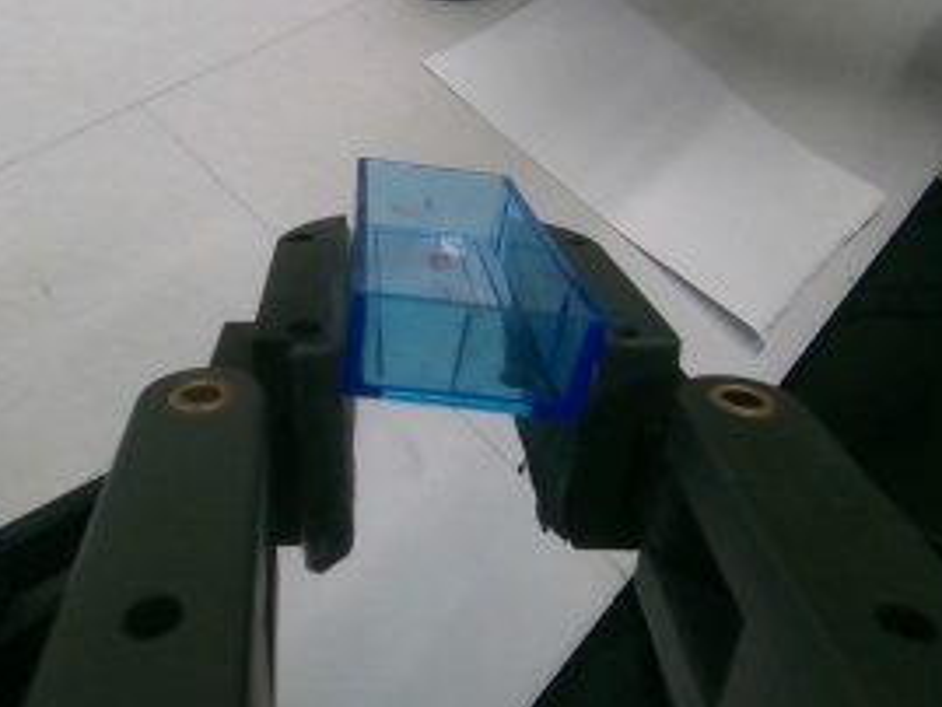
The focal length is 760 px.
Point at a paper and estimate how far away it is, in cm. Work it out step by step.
Pixel: (730, 204)
Edges: (500, 24), (819, 265)
Size in the image = sqrt((819 - 500)^2 + (265 - 24)^2) = 400 px
Real size: about 14.8 cm
Distance = focal length * real size / size in the image = 760 * 14.8 / 400 = 28.1 cm
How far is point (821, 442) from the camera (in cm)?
7.5
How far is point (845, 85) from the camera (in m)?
0.325
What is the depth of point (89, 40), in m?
0.247
